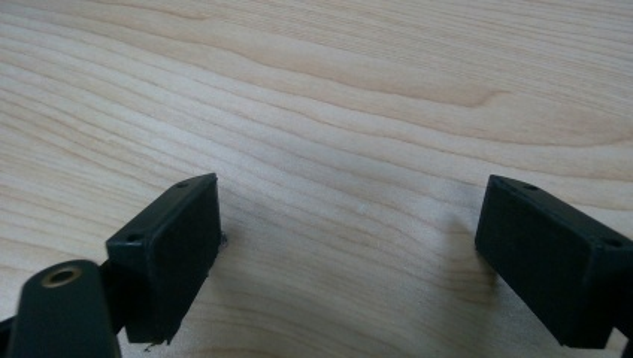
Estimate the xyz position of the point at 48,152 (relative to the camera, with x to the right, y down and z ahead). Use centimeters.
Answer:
(-9.8, -0.9, 11.8)

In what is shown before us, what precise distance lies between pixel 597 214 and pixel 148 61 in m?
0.18

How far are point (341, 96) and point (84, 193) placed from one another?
3.88 inches

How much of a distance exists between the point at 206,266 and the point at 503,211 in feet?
0.26

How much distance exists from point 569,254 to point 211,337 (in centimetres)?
8.8

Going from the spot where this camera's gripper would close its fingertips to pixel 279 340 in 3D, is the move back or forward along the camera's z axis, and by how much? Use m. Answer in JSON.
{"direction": "back", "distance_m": 0.023}

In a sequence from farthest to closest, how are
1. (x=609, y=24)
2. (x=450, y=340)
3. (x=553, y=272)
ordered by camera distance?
(x=609, y=24), (x=450, y=340), (x=553, y=272)

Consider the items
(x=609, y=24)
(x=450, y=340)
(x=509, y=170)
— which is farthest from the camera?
(x=609, y=24)

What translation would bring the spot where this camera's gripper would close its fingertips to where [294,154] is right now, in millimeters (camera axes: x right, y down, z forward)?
(-16, -15, 4)

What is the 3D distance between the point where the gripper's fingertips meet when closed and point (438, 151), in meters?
0.04

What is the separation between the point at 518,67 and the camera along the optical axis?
5.35 inches

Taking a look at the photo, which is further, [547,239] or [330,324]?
[330,324]

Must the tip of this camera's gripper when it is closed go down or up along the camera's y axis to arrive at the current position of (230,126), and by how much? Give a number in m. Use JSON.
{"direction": "up", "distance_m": 0.026}

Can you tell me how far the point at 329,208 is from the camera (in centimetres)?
10.7

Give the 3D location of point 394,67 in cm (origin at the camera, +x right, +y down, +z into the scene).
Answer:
(3.3, -4.7, 13.6)

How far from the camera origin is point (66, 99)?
129 mm

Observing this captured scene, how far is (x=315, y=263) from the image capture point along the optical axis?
99mm

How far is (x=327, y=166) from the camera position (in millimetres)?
114

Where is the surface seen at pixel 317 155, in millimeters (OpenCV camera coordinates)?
(0, -8, 117)

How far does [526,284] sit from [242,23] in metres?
0.15

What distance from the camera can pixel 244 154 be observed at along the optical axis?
0.384 ft

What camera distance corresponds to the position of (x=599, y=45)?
14.2 centimetres

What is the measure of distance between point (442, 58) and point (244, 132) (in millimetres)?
90

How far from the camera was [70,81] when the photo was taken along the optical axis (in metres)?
0.13

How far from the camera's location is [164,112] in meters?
0.13

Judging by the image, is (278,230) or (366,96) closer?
(278,230)

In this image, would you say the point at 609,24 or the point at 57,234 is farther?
the point at 609,24
